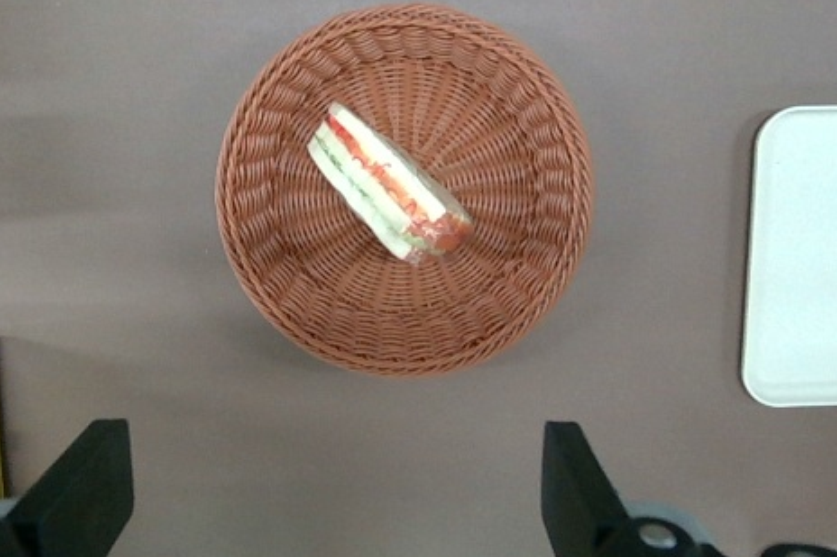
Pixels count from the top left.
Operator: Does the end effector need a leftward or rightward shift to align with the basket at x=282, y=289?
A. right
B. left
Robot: B. left
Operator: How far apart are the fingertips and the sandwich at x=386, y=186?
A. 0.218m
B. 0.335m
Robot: B. 0.335m
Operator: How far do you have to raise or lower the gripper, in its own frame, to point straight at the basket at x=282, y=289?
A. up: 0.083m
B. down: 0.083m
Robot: B. down: 0.083m
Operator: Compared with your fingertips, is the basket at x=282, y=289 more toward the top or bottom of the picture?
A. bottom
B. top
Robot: B. top
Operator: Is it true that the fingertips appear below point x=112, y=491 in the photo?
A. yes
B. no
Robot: B. no
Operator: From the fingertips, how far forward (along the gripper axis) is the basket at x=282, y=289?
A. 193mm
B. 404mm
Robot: B. 404mm
